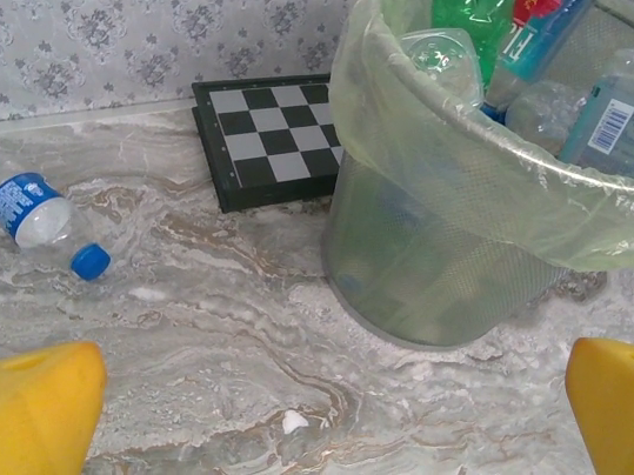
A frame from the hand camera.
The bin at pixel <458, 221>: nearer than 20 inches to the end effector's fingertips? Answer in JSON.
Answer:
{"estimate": true}
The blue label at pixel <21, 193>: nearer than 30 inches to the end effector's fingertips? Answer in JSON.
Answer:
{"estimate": true}
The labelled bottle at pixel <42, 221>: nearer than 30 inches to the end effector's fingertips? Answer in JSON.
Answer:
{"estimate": true}
